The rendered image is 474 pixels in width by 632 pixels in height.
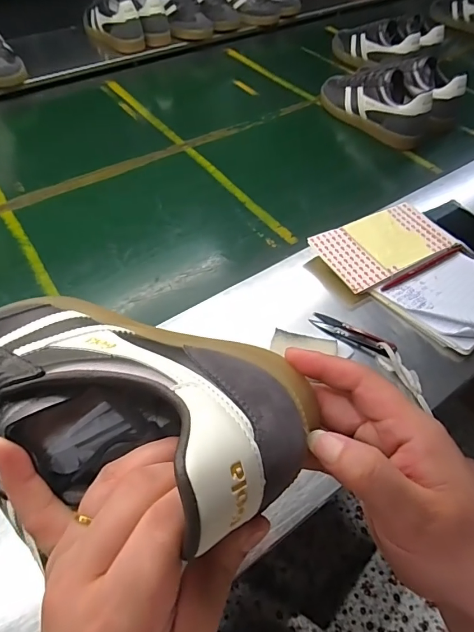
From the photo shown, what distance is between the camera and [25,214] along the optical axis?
66.4 cm

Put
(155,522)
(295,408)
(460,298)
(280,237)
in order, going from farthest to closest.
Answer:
(280,237) → (460,298) → (295,408) → (155,522)

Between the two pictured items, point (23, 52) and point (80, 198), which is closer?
point (80, 198)

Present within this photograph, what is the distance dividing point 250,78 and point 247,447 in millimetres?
1103

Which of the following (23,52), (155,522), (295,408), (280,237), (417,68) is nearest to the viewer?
(155,522)

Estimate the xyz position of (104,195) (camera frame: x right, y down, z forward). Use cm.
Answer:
(-22.5, -20.5, 70.1)

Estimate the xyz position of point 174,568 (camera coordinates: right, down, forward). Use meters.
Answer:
(-0.020, 0.082, 0.134)

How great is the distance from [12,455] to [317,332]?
1.240 feet

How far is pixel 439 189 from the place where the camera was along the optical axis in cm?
67.8

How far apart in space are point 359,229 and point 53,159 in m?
0.812

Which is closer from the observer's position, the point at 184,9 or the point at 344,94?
the point at 344,94

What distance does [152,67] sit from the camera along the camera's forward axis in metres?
1.093

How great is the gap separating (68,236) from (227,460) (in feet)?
1.897

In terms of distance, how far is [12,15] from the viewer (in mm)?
1061

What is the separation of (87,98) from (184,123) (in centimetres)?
27.7

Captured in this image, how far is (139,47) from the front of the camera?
1.021 metres

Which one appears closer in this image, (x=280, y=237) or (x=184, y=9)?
(x=280, y=237)

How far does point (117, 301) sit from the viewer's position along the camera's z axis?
54.4cm

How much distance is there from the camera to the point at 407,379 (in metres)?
0.446

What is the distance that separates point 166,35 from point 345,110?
20.77 inches

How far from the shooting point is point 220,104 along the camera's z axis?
3.728ft

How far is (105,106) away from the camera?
1033 mm

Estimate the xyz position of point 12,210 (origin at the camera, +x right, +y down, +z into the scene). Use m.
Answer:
(-0.363, -0.171, 0.667)
